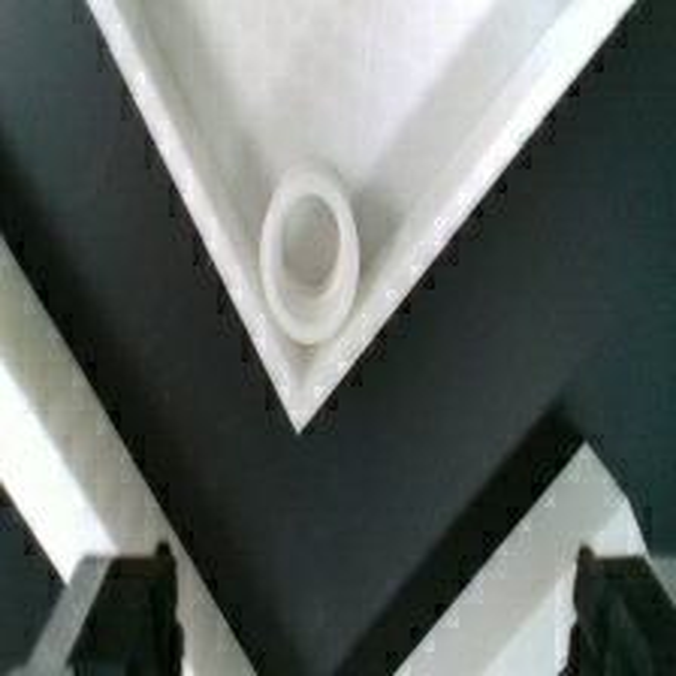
In this image, the depth of the round socket @ column 312, row 251 is roughly 17 centimeters.
In the depth comparison of the spot at column 562, row 113 and the spot at column 300, row 650, the closer one is the spot at column 562, row 113.
In this image, the depth of the spot at column 264, row 333 is roughly 14 centimeters.
From where the picture was taken, the spot at column 203, row 635 is about 18 centimeters away.
Along the camera's viewing axis, the spot at column 73, row 37 is 16 centimeters out.
